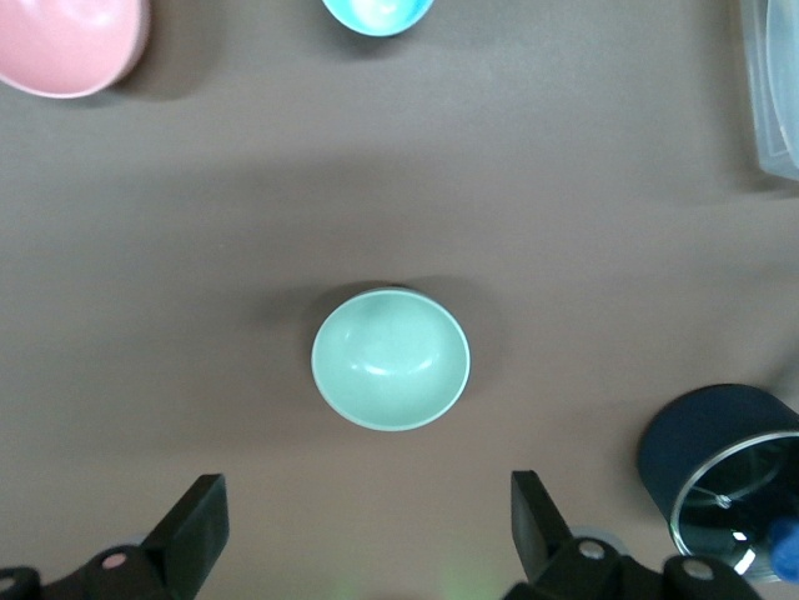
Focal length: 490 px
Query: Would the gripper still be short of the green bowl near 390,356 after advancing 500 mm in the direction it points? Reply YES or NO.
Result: NO
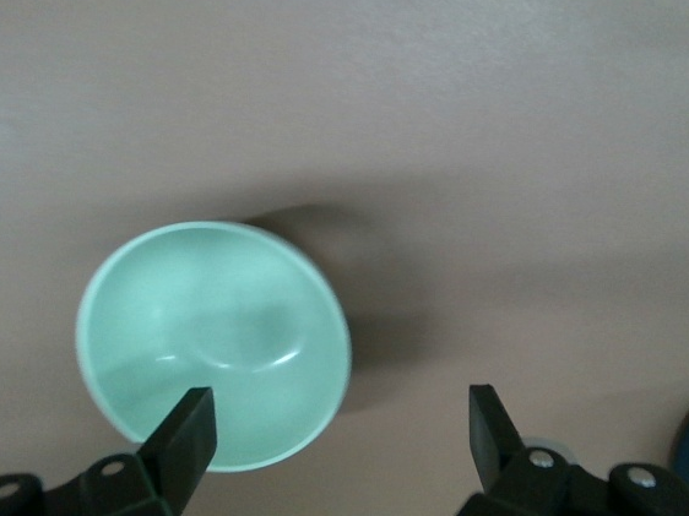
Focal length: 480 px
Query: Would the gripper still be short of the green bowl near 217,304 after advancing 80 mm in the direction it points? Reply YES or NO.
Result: YES
